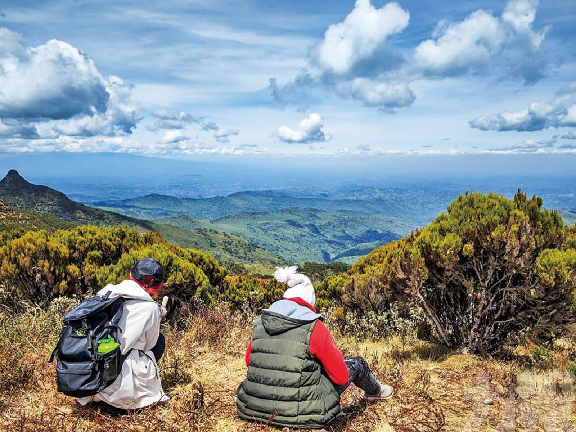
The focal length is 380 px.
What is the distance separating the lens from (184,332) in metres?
6.16

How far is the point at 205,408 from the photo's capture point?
3654 mm

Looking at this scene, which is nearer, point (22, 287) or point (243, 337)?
point (243, 337)

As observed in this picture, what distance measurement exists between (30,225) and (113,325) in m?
55.0

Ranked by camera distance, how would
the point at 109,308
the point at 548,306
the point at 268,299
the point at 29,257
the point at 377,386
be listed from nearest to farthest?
the point at 109,308 < the point at 377,386 < the point at 548,306 < the point at 29,257 < the point at 268,299

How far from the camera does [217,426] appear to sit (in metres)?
3.41

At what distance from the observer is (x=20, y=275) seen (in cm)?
729

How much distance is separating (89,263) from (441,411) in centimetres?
690

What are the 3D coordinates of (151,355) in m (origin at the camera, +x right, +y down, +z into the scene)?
(-1.29, 1.32, 3.63)

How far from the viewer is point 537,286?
4477mm

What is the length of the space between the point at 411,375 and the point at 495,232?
2005 millimetres

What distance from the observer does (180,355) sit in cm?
518

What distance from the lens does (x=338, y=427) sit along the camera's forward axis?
3402 millimetres

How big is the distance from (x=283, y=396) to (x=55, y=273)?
6195mm

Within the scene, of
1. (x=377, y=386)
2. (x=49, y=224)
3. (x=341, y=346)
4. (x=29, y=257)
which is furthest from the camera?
(x=49, y=224)

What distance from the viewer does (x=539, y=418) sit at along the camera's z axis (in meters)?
3.48

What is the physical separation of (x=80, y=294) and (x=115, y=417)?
466 cm

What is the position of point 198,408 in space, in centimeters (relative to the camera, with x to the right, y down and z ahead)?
(-85, 183, 365)

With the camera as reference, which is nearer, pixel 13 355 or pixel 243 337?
pixel 13 355

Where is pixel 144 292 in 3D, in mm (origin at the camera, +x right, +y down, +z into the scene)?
(-1277, 684, 3420)

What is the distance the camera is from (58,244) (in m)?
7.57

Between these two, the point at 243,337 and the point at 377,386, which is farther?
the point at 243,337

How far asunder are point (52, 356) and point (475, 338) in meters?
5.05
